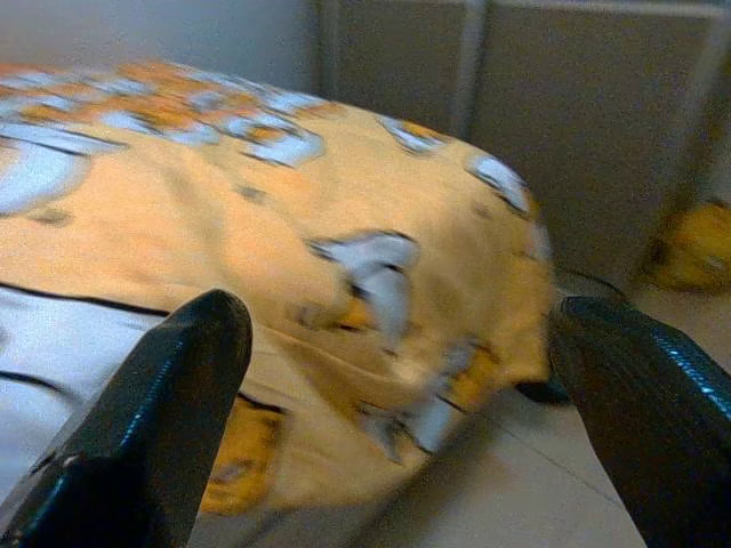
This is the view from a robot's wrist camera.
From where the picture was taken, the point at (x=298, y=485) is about 45cm away.
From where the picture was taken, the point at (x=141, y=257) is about 40cm away.
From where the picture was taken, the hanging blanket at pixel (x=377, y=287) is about 54cm away.
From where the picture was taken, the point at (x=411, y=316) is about 59cm away.
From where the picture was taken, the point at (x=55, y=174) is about 46cm away.
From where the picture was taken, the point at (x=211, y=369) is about 8cm away.
